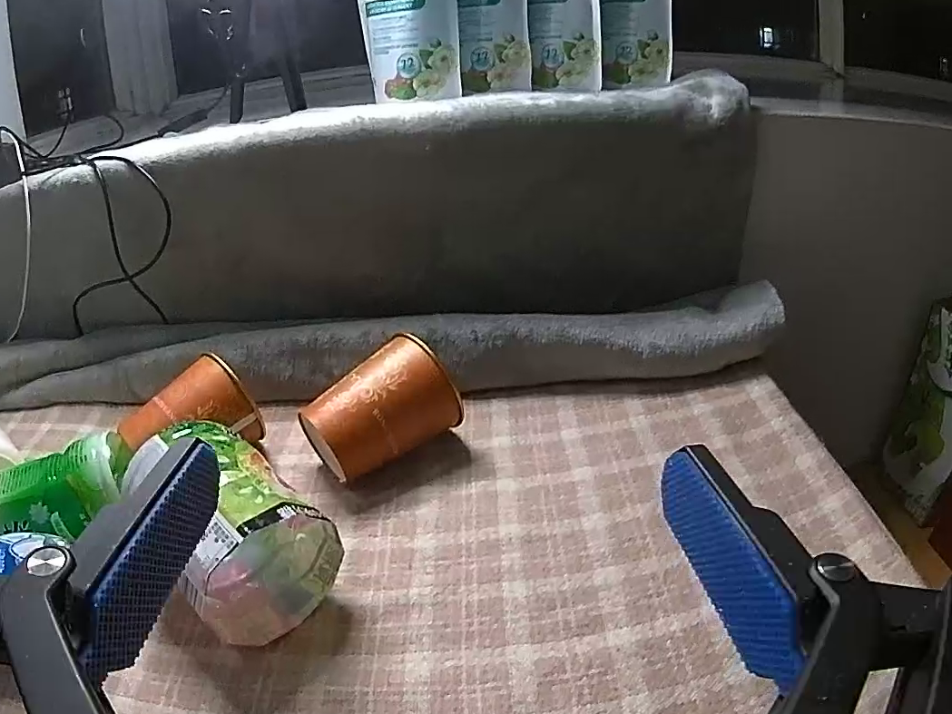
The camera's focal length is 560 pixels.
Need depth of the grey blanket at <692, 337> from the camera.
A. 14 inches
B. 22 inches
A
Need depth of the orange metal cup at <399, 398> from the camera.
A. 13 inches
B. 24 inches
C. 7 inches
A
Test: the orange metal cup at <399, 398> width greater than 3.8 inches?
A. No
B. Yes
A
